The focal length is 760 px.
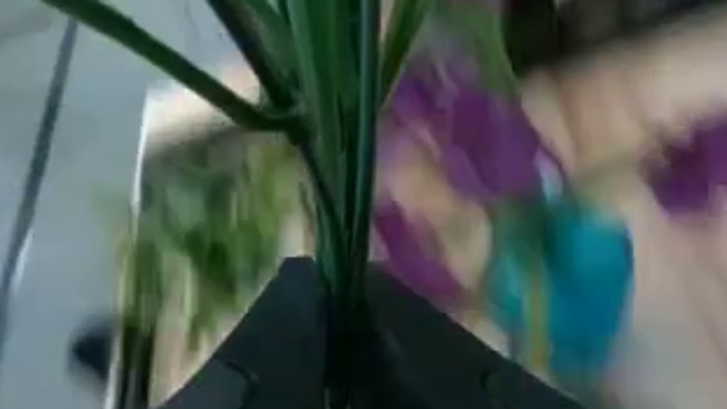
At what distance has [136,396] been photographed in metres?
0.585

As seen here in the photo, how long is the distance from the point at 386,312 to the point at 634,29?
0.588 metres

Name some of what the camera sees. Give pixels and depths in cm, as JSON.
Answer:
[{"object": "vase", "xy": [566, 283], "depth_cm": 43.2}]

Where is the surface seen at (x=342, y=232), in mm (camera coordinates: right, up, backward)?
(-3, -4, -99)

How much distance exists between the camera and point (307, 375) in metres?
0.072

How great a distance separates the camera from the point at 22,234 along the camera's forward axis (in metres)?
2.262

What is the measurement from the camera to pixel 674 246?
50.9cm

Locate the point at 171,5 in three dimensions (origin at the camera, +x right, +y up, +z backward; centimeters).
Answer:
(-70.9, 73.3, -269.6)

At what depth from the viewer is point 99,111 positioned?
2.495 m

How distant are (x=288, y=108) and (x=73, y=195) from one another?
7.727ft

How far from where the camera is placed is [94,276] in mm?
2029

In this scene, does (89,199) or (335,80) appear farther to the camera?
(89,199)

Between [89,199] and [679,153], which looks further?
[89,199]

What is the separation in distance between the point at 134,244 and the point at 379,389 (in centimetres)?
45.4

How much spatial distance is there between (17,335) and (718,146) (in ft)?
6.346

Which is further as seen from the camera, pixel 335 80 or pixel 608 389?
pixel 608 389

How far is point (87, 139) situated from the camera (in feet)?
7.955

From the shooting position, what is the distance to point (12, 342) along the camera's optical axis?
199.6cm
